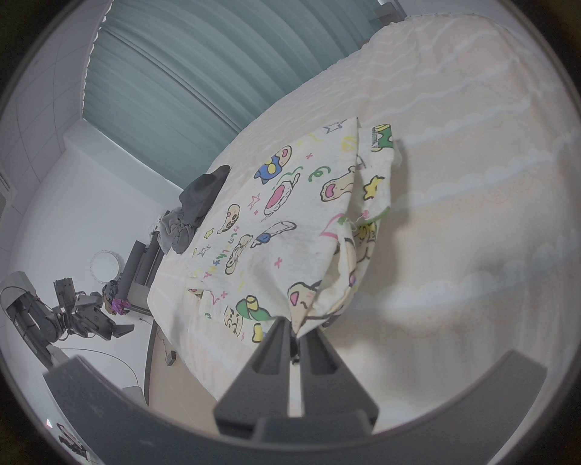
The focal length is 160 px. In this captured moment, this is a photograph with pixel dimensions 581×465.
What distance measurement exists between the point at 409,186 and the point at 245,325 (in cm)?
19.5

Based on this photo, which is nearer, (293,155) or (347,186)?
(347,186)

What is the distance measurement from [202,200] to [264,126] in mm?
476

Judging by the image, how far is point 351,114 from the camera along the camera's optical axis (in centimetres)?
21.4

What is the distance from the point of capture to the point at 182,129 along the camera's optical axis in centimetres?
142.3

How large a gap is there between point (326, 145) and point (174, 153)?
247.4cm

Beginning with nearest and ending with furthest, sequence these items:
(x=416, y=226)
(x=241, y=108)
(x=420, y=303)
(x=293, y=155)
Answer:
1. (x=420, y=303)
2. (x=416, y=226)
3. (x=293, y=155)
4. (x=241, y=108)

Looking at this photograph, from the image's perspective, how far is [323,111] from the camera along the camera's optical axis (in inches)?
11.91

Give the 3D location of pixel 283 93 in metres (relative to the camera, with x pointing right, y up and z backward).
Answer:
(-0.060, 1.259, -1.125)

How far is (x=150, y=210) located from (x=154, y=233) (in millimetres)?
417

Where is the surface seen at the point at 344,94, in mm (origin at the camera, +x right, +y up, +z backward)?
(129, 324, -282)

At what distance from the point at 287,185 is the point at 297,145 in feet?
0.17

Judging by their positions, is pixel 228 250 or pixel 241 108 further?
pixel 241 108

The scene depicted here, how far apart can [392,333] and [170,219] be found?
106.5 cm

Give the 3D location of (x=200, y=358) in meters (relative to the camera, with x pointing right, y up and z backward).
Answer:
(-0.141, -0.198, -0.184)

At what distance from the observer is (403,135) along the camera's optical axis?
13.6 cm

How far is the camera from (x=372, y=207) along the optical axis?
9.8cm

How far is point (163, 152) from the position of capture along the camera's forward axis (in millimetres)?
1683

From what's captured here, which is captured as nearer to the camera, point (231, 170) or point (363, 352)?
point (363, 352)

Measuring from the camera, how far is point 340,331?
0.10 meters

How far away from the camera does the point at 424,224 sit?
9.4 cm

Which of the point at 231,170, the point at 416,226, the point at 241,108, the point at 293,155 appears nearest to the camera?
the point at 416,226

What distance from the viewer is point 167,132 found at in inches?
56.23
